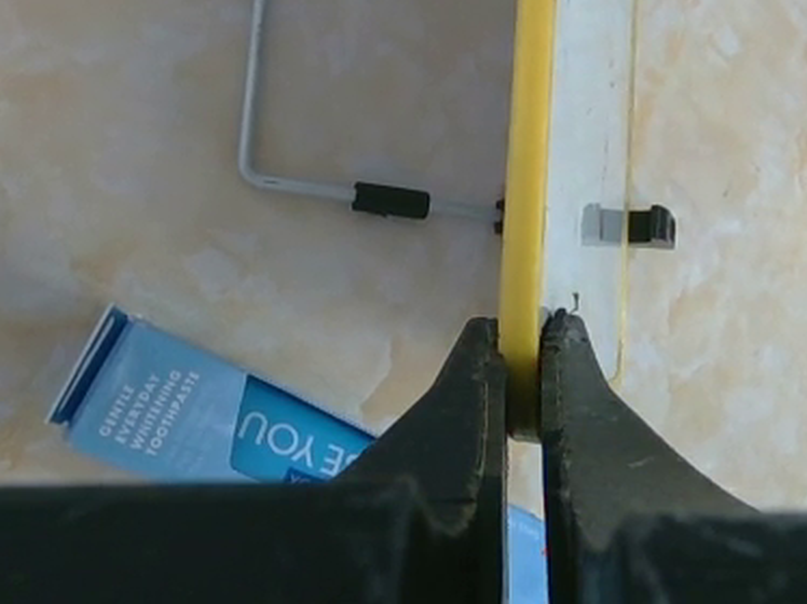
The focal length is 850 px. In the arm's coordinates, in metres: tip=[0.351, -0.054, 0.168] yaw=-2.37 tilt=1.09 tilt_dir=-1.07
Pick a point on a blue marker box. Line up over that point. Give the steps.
Blue marker box: at (152, 406)
Going straight down, the gripper lands at: (326, 350)
Error right in the image: about -0.055 m
Error up in the image: about -0.016 m
Image right, in the arm's axes = (cos(yaw), sin(yaw)) = (cos(-2.37), sin(-2.37)) = (-0.717, -0.697)
Image up, in the arm's axes = (-sin(yaw), cos(yaw)) = (0.697, -0.717)
Move = error right * image right + error up * image up = -0.055 * (-0.717, -0.697) + (-0.016) * (0.697, -0.717) = (0.028, 0.050) m
Goal = tip + move = (0.351, -0.054) + (0.028, 0.050) = (0.379, -0.004) m
Length of the move = sqrt(0.028^2 + 0.050^2) = 0.057 m
Lined up before moving (within 0.02 m)? 0.057 >= 0.02, so no
